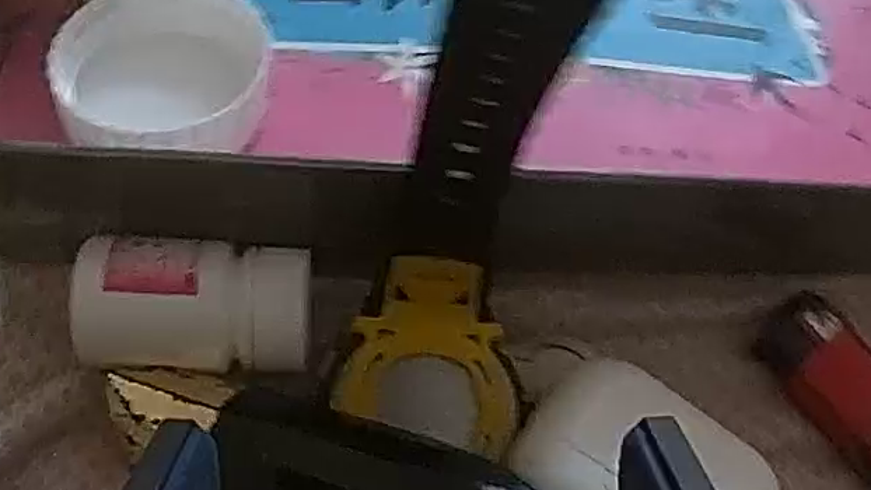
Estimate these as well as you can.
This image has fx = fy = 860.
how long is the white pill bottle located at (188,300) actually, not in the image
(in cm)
Best guess, 4.7 centimeters.
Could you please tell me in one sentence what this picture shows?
It shows a close-up of small items, including a watch with a dark strap, a white bottle and a smooth white object, lying next to a pink and blue surface.
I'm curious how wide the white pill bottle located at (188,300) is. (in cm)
roughly 2.5 centimeters
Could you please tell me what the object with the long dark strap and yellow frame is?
It appears to be a wristwatch.
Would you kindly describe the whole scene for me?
Several small items rest on a brownish surface, among them a white bottle lying on its side, a rounded white object and a red and black item at the right. A dark strap with holes reaches up across a dark edge onto a pink and blue surface, where a round white container sits at the upper left. Parts of a dark gripper can be seen along the bottom of the view.
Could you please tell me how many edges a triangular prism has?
Nine edges.
